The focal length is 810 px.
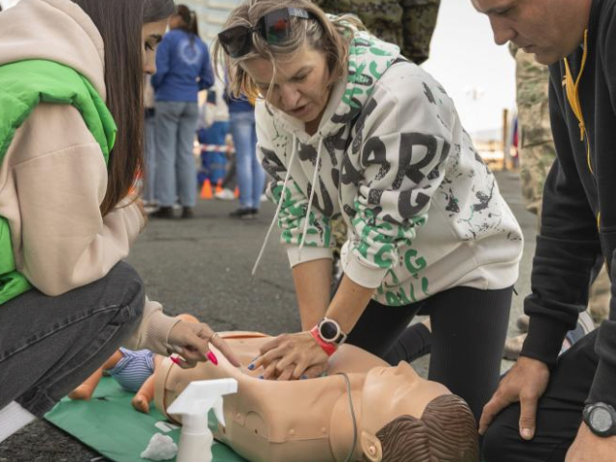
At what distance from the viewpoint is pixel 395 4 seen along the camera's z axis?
2.95 meters

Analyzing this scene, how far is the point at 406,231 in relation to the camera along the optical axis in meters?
1.85

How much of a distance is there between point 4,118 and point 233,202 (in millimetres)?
8367

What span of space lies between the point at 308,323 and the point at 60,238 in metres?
0.90

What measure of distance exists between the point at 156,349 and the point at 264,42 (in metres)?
0.71

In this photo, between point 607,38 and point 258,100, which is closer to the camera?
point 607,38

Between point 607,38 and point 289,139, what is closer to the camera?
point 607,38

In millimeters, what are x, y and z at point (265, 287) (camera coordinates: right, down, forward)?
(-213, 281, 4044)

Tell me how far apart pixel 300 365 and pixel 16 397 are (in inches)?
24.4

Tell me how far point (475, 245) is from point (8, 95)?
119 centimetres

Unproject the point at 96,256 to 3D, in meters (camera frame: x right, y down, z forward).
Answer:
(-0.39, 0.05, 1.50)

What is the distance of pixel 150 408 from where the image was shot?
7.29 feet

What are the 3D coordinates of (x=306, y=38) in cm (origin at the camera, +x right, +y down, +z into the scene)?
(0, -43, 183)

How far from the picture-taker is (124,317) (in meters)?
1.56

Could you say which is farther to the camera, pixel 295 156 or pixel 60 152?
pixel 295 156

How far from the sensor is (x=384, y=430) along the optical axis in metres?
1.63

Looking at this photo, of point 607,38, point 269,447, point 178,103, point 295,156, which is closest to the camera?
point 607,38

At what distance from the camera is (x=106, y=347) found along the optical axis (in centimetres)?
157

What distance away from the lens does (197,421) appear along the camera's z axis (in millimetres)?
1405

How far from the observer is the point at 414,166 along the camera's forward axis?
1.81 meters

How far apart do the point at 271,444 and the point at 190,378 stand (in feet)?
1.07

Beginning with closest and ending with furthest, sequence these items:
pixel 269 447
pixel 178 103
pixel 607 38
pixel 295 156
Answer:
pixel 607 38
pixel 269 447
pixel 295 156
pixel 178 103

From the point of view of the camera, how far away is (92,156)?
4.56 ft
